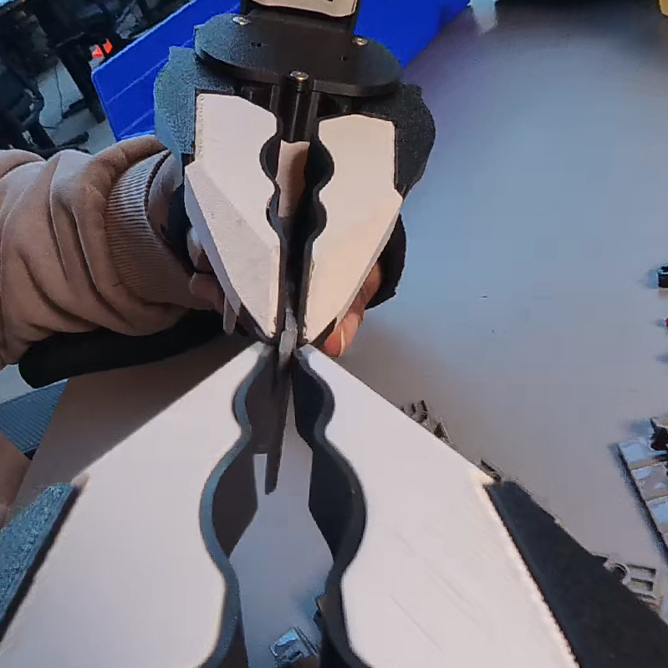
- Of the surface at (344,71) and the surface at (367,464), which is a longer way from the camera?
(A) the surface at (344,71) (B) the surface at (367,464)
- A
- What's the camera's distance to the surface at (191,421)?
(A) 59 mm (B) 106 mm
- B
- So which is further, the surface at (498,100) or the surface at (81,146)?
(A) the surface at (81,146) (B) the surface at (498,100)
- A
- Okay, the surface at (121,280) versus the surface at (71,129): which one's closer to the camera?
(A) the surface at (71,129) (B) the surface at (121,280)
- B
